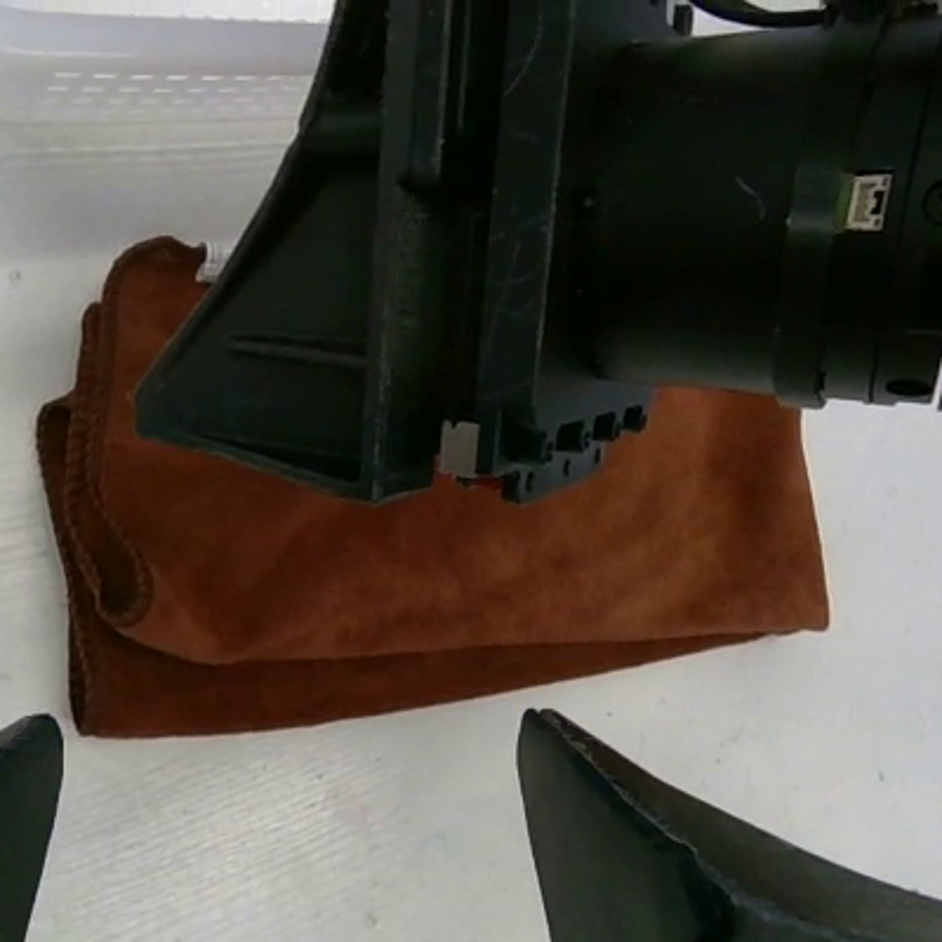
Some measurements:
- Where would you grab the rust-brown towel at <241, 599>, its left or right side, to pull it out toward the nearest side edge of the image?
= left
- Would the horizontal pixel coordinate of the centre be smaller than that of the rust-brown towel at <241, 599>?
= no
